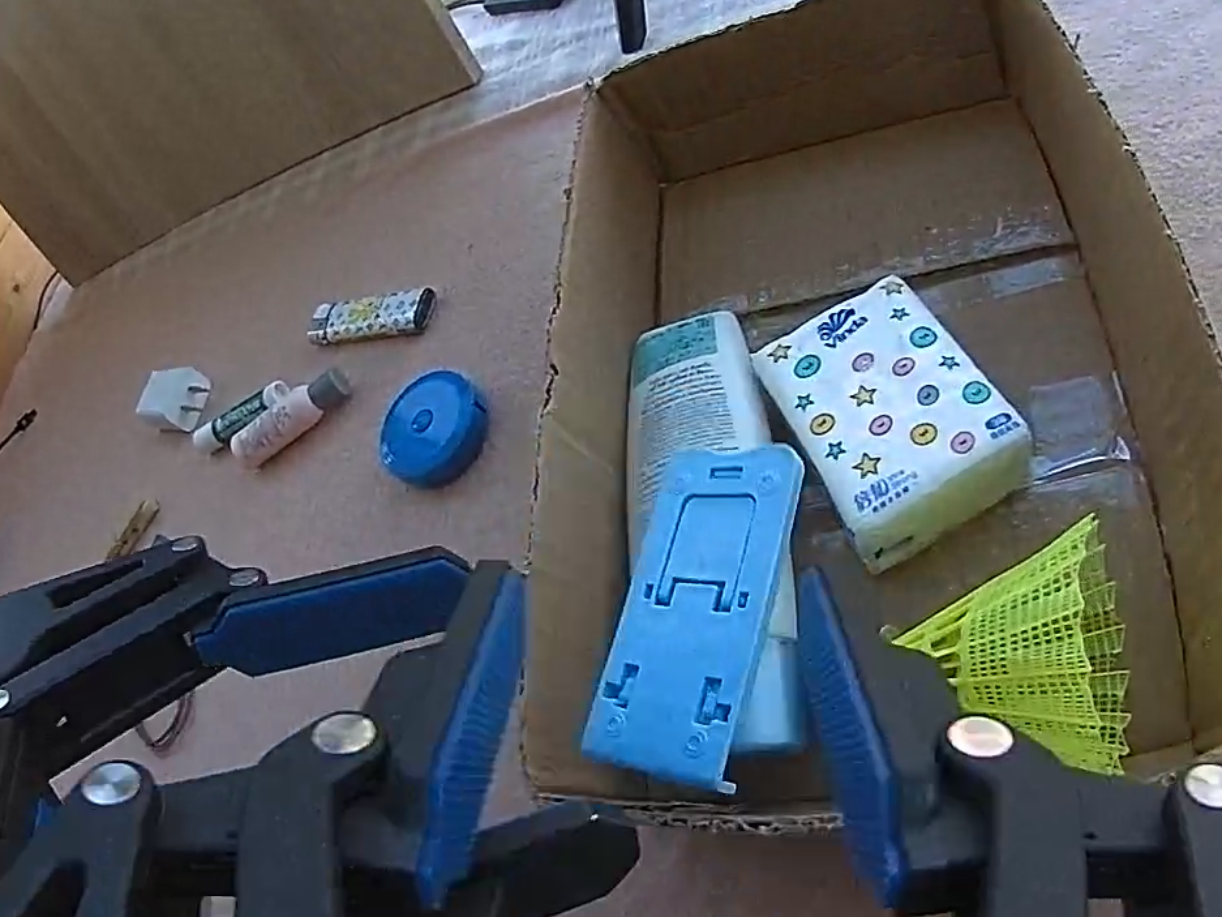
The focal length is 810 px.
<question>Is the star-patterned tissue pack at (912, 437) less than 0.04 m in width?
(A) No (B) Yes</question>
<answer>A</answer>
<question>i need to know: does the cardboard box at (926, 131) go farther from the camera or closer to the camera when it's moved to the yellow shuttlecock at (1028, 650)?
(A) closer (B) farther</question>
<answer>A</answer>
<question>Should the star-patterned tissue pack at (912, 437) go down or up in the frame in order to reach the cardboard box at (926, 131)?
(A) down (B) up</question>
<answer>B</answer>
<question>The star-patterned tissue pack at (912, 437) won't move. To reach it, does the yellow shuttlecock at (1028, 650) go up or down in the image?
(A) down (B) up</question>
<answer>B</answer>
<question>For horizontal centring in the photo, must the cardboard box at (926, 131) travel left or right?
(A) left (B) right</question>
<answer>A</answer>
